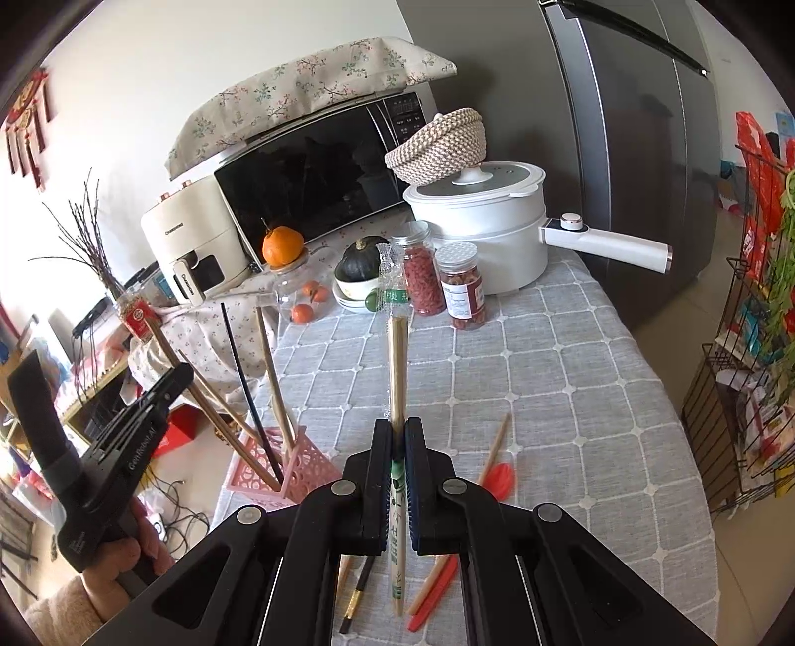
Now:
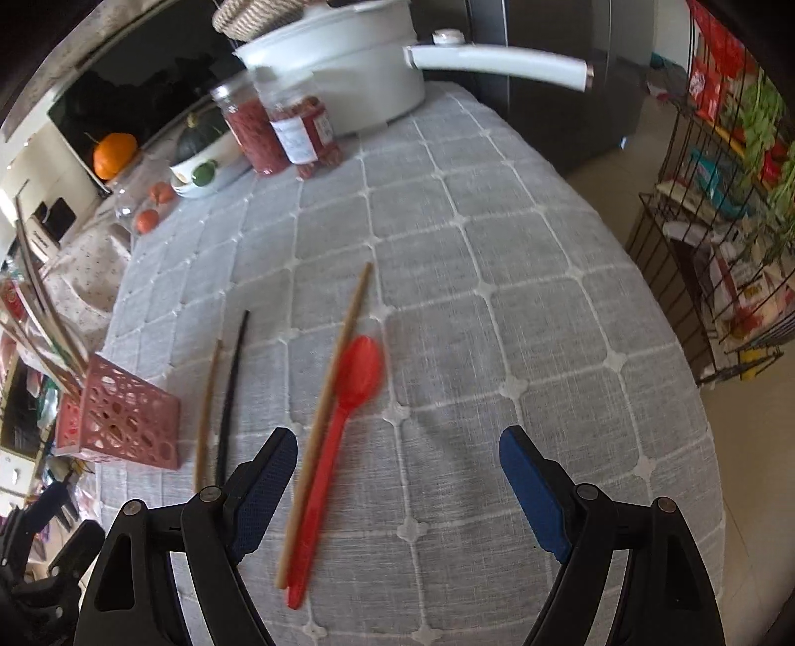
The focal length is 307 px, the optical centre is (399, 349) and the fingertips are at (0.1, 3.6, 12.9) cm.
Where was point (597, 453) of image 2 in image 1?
[630, 544]
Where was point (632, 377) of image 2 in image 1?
[660, 499]
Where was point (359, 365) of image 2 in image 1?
[499, 481]
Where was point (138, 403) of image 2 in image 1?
[319, 474]
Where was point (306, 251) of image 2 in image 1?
[462, 394]
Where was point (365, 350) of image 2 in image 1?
[505, 471]
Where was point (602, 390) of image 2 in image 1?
[640, 507]
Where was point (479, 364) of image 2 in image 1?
[569, 488]
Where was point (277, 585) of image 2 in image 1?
[406, 614]
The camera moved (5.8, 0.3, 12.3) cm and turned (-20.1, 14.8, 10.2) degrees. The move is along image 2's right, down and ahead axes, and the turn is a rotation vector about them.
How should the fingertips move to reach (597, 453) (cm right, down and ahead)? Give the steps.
In image 1: (630, 544)
Lens distortion: too large to triangulate
Estimated depth ≈ 14.1 cm
Right of the camera ≈ 11.3 cm
Down from the camera ≈ 6.0 cm
Offset = (right, down, depth) - fingertips = (11.3, 6.0, 14.1) - (0.1, 3.6, 12.9) = (11.2, 2.4, 1.2) cm
Between the fingers? no
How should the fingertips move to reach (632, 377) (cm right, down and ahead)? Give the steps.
In image 1: (660, 499)
Lens distortion: too large to triangulate
Estimated depth ≈ 15.1 cm
Right of the camera ≈ 14.6 cm
Down from the camera ≈ 1.8 cm
Offset = (right, down, depth) - fingertips = (14.6, 1.8, 15.1) - (0.1, 3.6, 12.9) = (14.5, -1.8, 2.2) cm
Between the fingers? no
